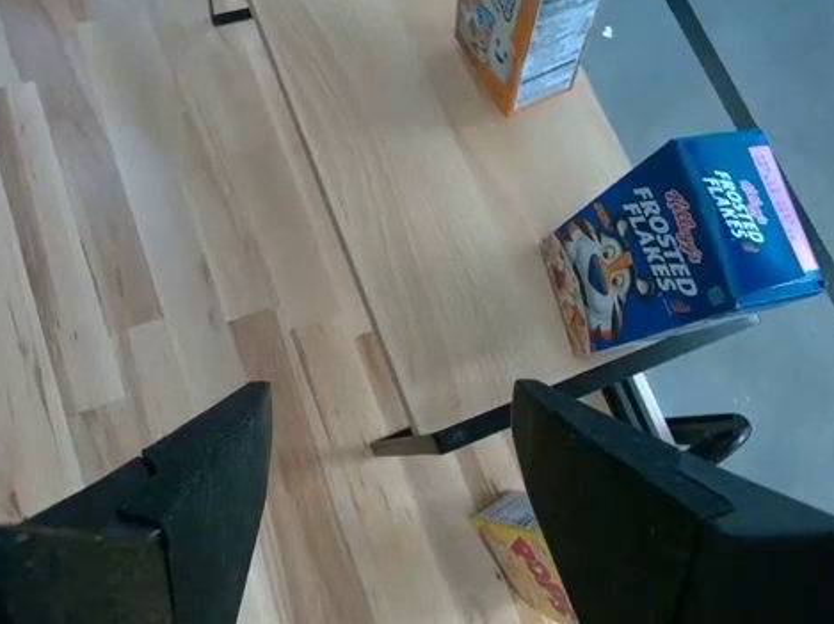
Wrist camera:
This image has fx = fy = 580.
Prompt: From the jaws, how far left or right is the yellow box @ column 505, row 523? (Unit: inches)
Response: For the yellow box @ column 505, row 523: 3.8 in to the right.

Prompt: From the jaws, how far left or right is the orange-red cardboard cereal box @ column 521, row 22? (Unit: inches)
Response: For the orange-red cardboard cereal box @ column 521, row 22: 3.1 in to the right.

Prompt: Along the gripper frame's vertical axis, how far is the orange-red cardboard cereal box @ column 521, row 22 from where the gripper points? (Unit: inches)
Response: The up/down offset of the orange-red cardboard cereal box @ column 521, row 22 from the tool axis, in the gripper's frame, is 3.5 in up.

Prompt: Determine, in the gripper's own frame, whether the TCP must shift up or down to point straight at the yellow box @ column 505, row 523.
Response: To aim directly at the yellow box @ column 505, row 523, the end effector must shift, in its own frame, down.

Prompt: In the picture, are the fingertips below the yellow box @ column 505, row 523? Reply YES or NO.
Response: NO.

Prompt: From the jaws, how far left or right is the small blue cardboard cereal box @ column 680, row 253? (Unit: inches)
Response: For the small blue cardboard cereal box @ column 680, row 253: 5.1 in to the right.

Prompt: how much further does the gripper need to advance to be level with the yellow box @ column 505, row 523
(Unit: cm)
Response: 21.4 cm more.

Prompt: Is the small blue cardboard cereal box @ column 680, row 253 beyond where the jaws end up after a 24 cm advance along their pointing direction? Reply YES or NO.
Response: NO.

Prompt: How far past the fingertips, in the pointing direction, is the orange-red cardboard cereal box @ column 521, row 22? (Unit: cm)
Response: Around 23.0 cm forward.

